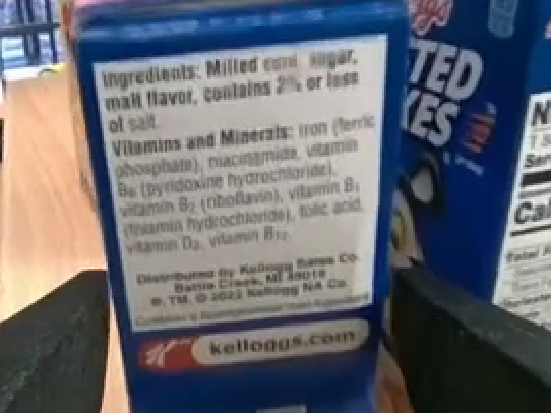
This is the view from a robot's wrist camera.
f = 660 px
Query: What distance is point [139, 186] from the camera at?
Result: It's about 0.082m away.
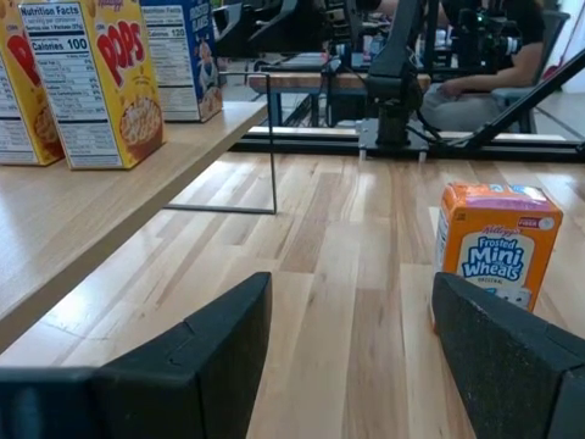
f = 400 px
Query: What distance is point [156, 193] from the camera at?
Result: It's about 0.246m away.
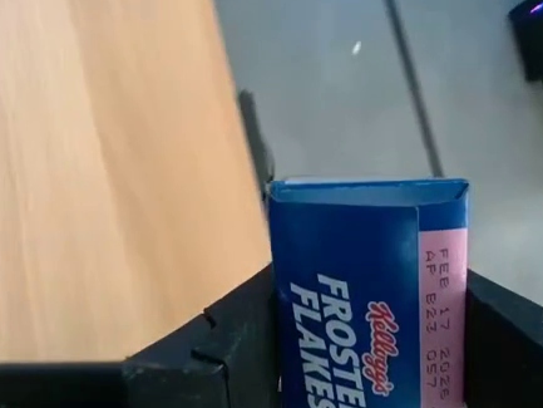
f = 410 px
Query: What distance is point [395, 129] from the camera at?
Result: It's about 1.780m away.
